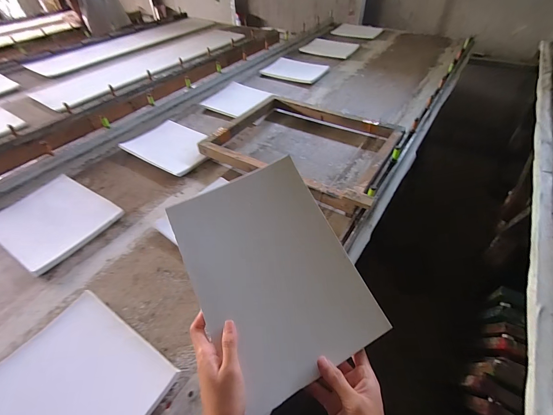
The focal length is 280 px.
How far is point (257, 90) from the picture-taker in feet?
3.928

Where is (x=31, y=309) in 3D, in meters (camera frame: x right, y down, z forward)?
(-0.472, 0.197, 0.545)

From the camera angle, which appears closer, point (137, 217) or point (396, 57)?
point (137, 217)

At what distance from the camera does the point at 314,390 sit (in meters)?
0.335

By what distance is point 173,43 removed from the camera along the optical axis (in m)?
1.837

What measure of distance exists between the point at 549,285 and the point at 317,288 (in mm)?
469

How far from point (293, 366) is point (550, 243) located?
0.606 meters

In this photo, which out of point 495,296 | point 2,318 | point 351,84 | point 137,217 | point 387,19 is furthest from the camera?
point 387,19

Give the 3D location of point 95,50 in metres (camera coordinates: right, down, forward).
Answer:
(-1.182, -1.024, 1.843)

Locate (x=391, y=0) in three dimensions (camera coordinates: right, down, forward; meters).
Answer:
(0.869, -1.557, 2.127)

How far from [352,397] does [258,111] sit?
0.903m

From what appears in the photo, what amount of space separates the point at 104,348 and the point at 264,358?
1.008 feet

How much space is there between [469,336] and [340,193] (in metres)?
1.744

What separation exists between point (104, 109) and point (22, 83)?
2.100 feet

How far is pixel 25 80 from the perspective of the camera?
152.6 cm

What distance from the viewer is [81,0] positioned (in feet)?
6.854

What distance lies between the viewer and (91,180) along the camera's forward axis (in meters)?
0.815

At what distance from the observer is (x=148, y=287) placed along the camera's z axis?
22.46 inches

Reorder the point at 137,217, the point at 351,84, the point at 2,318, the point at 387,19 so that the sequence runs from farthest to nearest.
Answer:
the point at 387,19
the point at 351,84
the point at 137,217
the point at 2,318

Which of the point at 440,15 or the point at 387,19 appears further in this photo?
the point at 387,19

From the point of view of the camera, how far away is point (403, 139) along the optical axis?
2.806 feet

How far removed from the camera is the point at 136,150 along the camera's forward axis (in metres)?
0.916

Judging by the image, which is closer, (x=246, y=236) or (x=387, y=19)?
(x=246, y=236)
